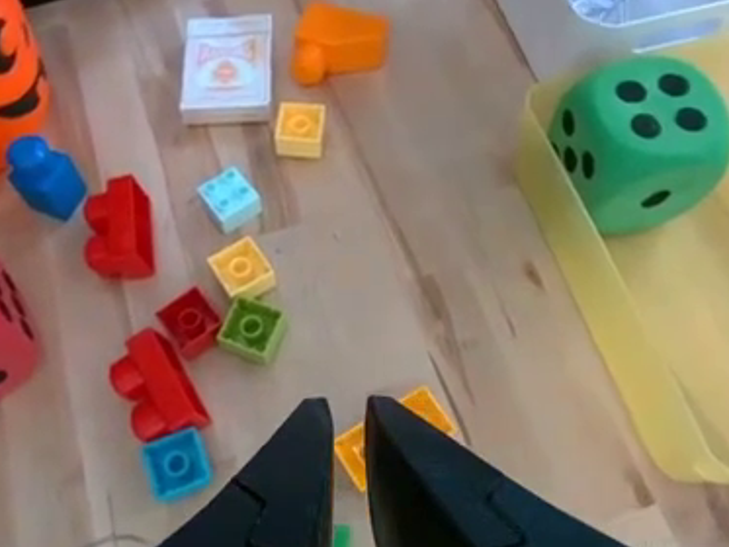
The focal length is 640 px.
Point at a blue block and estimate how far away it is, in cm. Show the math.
Location: (43, 174)
Edges: (12, 144), (77, 209)
Span in the image = √((77 - 12)² + (209 - 144)²) = 92 px
True span ≈ 5.8 cm
Distance from the camera = focal length · true span / span in the image = 640 · 5.8 / 92 = 40.3 cm
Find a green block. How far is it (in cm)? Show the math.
Location: (253, 329)
Edges: (224, 319), (281, 341)
Span in the image = √((281 - 224)² + (341 - 319)²) = 61 px
True span ≈ 3.7 cm
Distance from the camera = focal length · true span / span in the image = 640 · 3.7 / 61 = 38.8 cm
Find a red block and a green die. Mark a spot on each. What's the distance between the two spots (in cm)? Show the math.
Red block: at (118, 249), depth ≈ 40.2 cm
Green die: at (640, 133), depth ≈ 35.1 cm
Difference across the image ≈ 30.9 cm
Depth difference = 40.2 - 35.1 = 5.1 cm
Straight-line distance = √(difference across the image² + depth difference²) = √(30.9² + 5.1²) = 31.3 cm
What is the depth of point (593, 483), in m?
0.359
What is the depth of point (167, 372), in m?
0.365
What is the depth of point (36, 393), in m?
0.400
